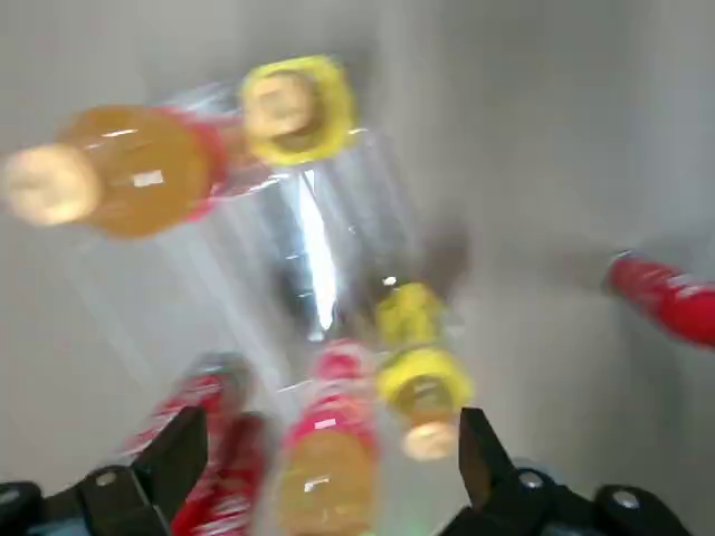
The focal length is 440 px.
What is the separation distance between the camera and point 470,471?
123mm

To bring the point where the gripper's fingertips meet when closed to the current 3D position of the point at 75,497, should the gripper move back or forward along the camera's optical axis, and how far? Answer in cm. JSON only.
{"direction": "back", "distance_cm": 6.3}

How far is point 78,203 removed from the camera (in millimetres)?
162

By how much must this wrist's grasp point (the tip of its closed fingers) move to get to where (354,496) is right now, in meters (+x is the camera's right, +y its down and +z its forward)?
(0.005, 0.081, 0.099)

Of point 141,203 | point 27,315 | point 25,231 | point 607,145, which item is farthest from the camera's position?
point 27,315

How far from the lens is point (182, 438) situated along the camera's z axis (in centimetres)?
12.1

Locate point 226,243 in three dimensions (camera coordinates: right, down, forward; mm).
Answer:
(-146, -33, 473)

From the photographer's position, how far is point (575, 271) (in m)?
0.463

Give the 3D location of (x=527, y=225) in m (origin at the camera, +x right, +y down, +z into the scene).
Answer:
(0.175, -0.051, 0.450)

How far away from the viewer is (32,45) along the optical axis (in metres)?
0.422

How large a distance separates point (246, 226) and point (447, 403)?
0.284m

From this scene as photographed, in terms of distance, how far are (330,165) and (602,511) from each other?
396 mm

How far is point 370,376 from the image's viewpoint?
373mm

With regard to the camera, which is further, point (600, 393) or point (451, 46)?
point (600, 393)

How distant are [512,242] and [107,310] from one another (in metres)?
0.467

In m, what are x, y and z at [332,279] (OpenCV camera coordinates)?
(-0.030, 0.006, 0.480)

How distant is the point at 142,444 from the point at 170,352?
0.828 ft

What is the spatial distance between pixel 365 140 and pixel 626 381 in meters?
0.405

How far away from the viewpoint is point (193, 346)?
0.517m

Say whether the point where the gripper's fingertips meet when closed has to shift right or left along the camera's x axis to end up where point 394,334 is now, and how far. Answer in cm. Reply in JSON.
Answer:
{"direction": "right", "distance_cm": 3.9}

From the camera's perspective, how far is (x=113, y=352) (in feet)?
1.723

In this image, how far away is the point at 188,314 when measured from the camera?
1.651 feet

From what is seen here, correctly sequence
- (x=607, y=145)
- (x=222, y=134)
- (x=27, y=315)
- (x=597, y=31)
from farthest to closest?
(x=27, y=315), (x=607, y=145), (x=597, y=31), (x=222, y=134)

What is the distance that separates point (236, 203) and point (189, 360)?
20.4 centimetres

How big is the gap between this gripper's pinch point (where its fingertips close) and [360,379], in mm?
206

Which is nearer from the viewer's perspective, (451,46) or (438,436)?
(438,436)

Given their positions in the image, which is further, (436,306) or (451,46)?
(436,306)
